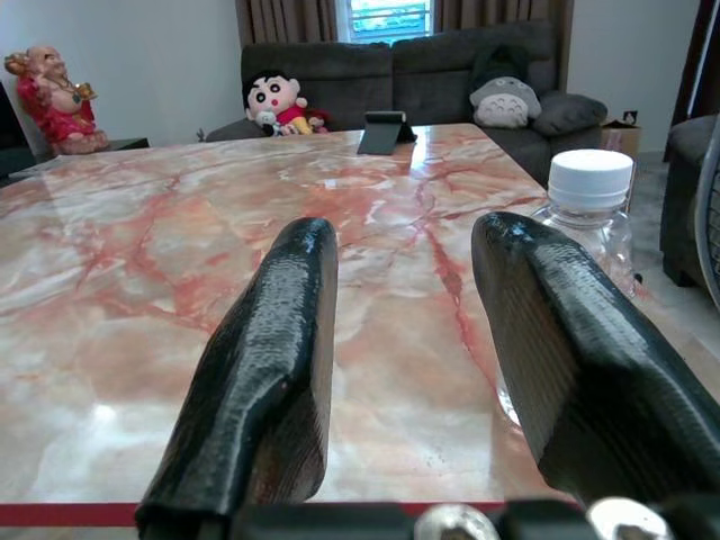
Question: camera to the point at <232, 213> distance pls
Answer: 55.9 centimetres

Question: Tell me if the point at <108, 270> is nearer to the camera than 60 centimetres. (Y/N)
Answer: Y

Question: Give me the direct distance from the point at <232, 213> to the point at <388, 187>.
Answer: 20.3 centimetres

Question: Estimate depth: the point at <259, 226>.
Answer: 51.0 centimetres

Question: How far is the point at <108, 270> from the point at <259, 226>?
Answer: 15.7 centimetres

Question: depth check: the point at <68, 190> vs the point at <388, 187>, which is farther
Answer: the point at <68, 190>

Question: Give me the range from the camera to the point at <504, 190>.
Answer: 54.4 centimetres

Question: What's the depth of the point at <399, 450> in this frame?
Answer: 22.1 centimetres

